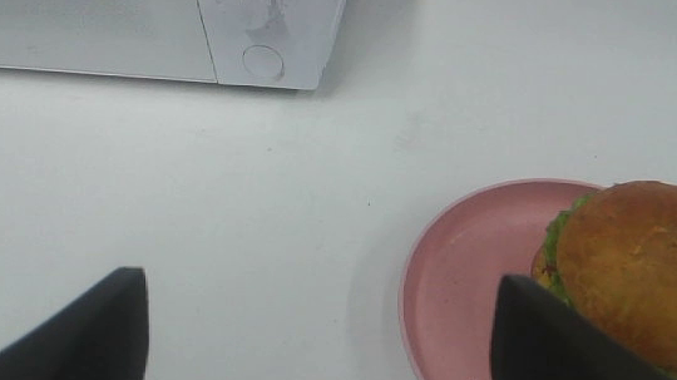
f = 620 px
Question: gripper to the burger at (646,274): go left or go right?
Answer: right

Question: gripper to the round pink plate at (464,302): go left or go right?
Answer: right

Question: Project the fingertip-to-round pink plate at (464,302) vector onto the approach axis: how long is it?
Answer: 24.4 centimetres

